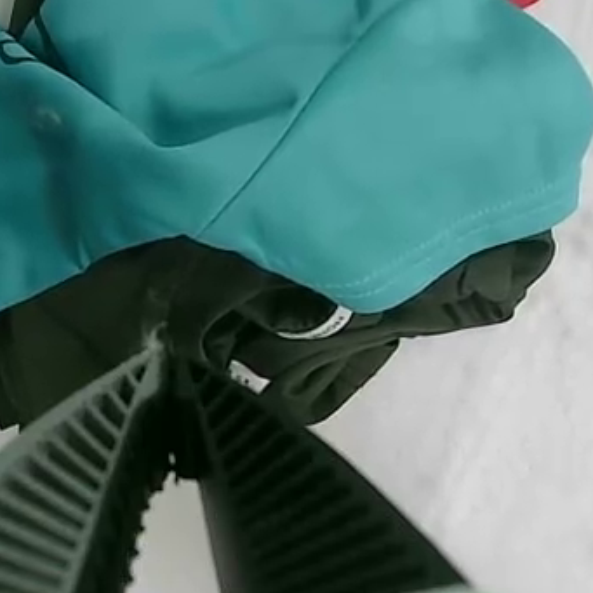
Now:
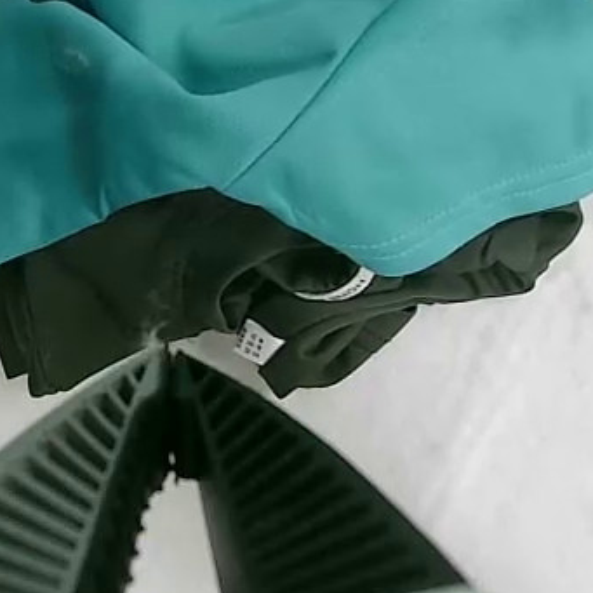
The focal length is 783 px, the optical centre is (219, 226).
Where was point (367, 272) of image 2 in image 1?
[345, 310]
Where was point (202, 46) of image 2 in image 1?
[172, 97]
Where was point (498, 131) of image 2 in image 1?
[462, 166]
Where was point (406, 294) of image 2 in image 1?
[386, 329]
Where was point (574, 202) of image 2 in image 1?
[546, 231]
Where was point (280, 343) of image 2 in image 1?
[266, 383]
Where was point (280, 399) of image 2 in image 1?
hidden
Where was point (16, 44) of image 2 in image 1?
out of view
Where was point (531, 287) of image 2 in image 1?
[510, 316]
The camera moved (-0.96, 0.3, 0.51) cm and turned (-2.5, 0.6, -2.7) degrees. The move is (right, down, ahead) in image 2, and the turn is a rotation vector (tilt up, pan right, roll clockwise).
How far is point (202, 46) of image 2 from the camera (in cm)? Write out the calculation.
Match in image 1: (172, 97)
Lens distortion: small
Corrected for the turn = (172, 97) rotated by (2.5, -0.6, 2.7) degrees = (170, 59)
Shift in x = 170 - 202 = -32 px
Pixels from centre = 170 - 219 = -49 px
Depth = (focal length * move right - pixels from centre * move ahead) / shift = (783 * (-0.96) - (-49) * 0.51) / (-32) = (-751.68 - (-24.99)) / (-32) = -726.69 / (-32) = 22.7 cm
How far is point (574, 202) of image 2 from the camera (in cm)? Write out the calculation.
Match in image 1: (546, 231)
Lens distortion: small
Corrected for the turn = (546, 231) rotated by (2.5, -0.6, 2.7) degrees = (537, 212)
Shift in x = 537 - 574 = -37 px
Pixels from centre = 537 - 219 = 318 px
Depth = (focal length * move right - pixels from centre * move ahead) / shift = (783 * (-0.96) - 318 * 0.51) / (-37) = (-751.68 - 162.18) / (-37) = -913.86 / (-37) = 24.7 cm
